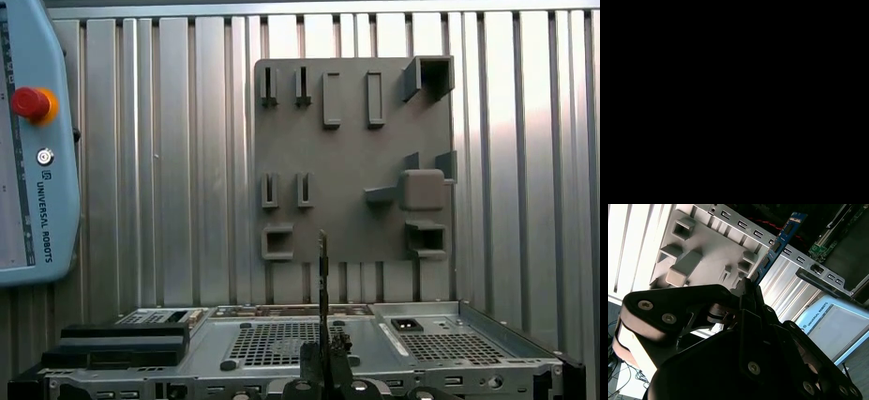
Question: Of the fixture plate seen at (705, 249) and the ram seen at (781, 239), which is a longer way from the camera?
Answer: The fixture plate.

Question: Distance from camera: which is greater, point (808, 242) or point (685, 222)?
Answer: Point (685, 222).

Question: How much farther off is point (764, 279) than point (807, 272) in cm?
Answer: 16.5 cm.

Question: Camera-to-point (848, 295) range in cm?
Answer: 25.1 cm.

